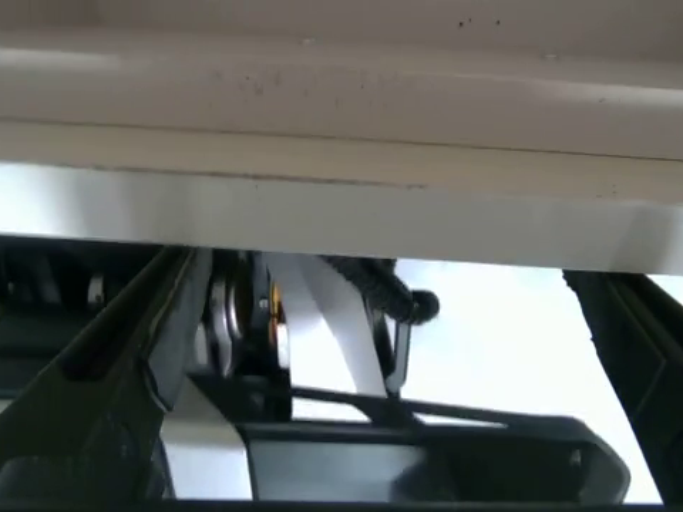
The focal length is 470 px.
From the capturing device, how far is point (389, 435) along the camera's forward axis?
0.895 feet

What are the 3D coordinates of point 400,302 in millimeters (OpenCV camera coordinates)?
(66, 52, 518)

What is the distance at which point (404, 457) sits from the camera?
0.899 ft

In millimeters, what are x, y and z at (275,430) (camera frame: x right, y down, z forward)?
(-39, 104, 277)

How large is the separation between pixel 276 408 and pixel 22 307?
27.1 cm

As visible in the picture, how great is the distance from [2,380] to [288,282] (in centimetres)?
26.8

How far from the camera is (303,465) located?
11.05 inches

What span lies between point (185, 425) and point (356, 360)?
0.970 ft

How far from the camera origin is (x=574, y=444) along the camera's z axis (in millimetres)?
267

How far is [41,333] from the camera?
1.272 ft

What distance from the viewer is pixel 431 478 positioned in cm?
27.5

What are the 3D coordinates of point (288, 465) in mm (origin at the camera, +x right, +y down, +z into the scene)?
(-32, 127, 281)

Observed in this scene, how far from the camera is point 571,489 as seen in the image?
26.8 centimetres

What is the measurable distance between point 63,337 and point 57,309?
0.050 metres

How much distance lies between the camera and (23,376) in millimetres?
309

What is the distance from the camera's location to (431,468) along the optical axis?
0.274 m
